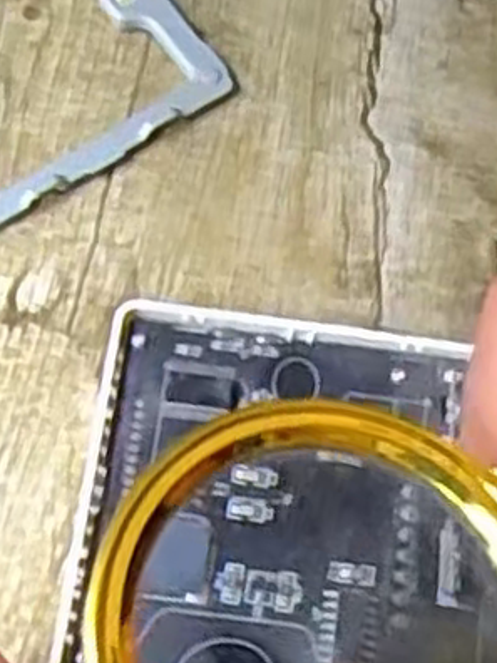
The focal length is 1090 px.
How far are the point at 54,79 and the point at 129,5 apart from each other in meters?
0.030

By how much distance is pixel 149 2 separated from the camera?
0.299 metres

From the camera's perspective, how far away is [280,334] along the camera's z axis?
25.8cm

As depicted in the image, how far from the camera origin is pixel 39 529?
0.252 metres

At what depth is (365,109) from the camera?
0.970 feet

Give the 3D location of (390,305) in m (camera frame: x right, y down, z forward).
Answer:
(0.035, -0.007, 0.275)

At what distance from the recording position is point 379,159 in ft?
0.951

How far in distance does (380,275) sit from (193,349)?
53 mm

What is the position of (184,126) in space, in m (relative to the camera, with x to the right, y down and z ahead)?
(-0.017, -0.055, 0.289)

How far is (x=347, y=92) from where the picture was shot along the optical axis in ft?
0.975

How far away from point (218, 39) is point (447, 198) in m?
0.077

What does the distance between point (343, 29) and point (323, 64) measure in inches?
0.54

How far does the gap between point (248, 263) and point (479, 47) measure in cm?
9.3

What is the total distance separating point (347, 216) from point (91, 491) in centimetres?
9.5

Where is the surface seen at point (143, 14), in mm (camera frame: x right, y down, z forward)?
(-29, -89, 298)

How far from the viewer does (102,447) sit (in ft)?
0.830

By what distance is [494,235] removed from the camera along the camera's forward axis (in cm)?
28.3

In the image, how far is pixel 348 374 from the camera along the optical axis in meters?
0.258
